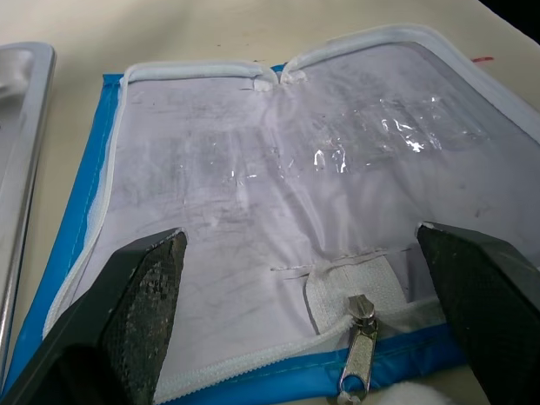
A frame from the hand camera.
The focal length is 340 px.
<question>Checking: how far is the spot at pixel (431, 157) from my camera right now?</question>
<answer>approx. 4.8 in</answer>
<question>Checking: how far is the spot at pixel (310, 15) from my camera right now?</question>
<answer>approx. 9.1 in</answer>
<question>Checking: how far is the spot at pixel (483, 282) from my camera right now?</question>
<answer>approx. 2.7 in</answer>
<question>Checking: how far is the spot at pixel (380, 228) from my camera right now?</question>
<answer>approx. 4.2 in</answer>
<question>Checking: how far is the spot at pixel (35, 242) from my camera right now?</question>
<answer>approx. 5.1 in</answer>
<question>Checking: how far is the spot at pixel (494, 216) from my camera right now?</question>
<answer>approx. 4.1 in</answer>
